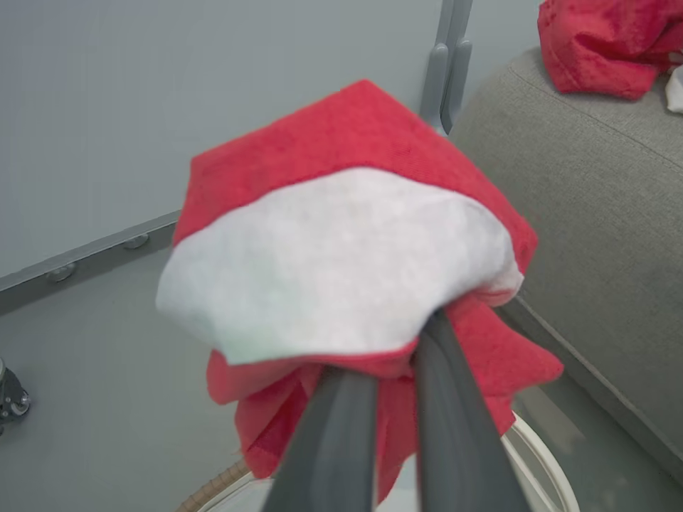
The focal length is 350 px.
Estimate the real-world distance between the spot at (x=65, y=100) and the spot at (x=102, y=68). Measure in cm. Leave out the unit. 5.2
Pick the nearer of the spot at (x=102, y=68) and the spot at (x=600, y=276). spot at (x=600, y=276)
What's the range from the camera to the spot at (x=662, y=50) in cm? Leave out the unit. 25.1
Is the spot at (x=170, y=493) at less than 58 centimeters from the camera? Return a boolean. true
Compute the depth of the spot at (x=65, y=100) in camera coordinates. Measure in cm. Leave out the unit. 38.4
